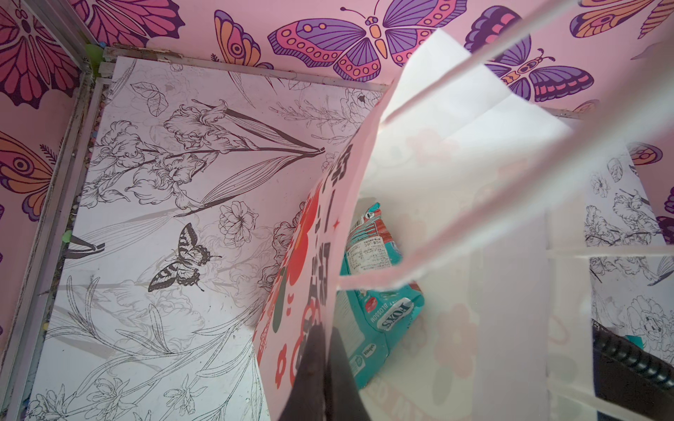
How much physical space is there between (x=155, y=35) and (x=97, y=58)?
9.9cm

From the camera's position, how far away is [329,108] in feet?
1.43

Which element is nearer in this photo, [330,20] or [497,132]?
[497,132]

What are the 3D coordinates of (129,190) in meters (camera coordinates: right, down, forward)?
(-0.270, -0.020, 0.330)

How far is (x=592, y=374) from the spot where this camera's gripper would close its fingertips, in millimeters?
201

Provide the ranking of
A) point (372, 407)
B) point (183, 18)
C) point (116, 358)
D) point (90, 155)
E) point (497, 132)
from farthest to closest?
point (183, 18), point (90, 155), point (116, 358), point (372, 407), point (497, 132)

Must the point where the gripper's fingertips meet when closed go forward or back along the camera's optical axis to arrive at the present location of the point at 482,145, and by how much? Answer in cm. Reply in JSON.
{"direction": "forward", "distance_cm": 7.2}

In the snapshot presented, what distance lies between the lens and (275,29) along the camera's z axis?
0.39 meters

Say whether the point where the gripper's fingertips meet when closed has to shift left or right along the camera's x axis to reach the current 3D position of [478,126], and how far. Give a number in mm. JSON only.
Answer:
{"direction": "right", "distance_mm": 101}

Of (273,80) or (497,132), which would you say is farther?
(273,80)

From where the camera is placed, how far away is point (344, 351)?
7.8 centimetres

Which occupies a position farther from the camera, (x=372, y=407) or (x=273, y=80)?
(x=273, y=80)

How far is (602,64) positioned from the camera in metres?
0.48

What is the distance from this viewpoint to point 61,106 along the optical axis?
36.3 cm

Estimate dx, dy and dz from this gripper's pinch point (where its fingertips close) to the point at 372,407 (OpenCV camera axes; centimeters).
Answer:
(4.5, 11.9, 11.8)

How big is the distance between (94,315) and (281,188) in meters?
0.27

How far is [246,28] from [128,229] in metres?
0.34

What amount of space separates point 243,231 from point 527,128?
0.33m

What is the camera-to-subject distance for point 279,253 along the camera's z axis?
34.8cm

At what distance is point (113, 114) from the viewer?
35.3 centimetres

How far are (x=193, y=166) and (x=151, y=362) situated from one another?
0.24 meters

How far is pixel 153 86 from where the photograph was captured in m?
0.38

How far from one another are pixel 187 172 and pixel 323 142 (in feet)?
0.72

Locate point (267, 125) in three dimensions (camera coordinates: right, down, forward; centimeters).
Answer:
(-9.5, -12.7, 40.1)

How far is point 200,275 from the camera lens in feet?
1.05

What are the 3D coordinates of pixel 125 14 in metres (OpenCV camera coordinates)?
(-0.298, -0.271, 0.356)

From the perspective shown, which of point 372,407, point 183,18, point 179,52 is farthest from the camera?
point 179,52
